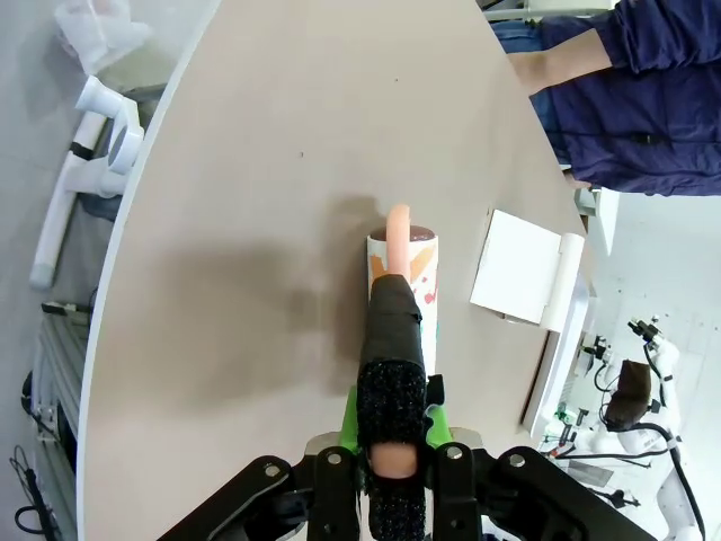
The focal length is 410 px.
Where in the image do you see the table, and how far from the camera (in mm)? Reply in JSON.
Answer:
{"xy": [247, 169], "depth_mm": 187}

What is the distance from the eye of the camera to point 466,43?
1.023ft

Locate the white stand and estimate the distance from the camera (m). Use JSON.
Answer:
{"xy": [523, 271], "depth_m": 0.418}

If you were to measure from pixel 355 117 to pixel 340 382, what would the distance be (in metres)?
0.17

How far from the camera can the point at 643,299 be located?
3099mm

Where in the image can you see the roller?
[404,277]

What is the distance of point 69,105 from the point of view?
73.0 cm

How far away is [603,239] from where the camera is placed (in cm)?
126.2

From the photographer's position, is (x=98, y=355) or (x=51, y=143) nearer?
(x=98, y=355)

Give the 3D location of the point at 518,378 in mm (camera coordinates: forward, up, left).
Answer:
(657, -174, -272)

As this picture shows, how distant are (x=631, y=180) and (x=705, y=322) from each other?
3276 millimetres

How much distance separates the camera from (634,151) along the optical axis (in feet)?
1.86

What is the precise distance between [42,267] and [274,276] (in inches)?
34.80

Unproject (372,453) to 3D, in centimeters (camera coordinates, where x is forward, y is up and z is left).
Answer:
(10.5, -4.8, -0.3)

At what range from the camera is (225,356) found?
0.656ft

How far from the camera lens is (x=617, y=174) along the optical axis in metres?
0.64

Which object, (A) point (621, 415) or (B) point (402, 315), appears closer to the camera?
(B) point (402, 315)

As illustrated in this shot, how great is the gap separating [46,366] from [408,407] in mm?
952

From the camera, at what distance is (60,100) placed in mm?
712

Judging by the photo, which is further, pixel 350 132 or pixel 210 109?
pixel 350 132
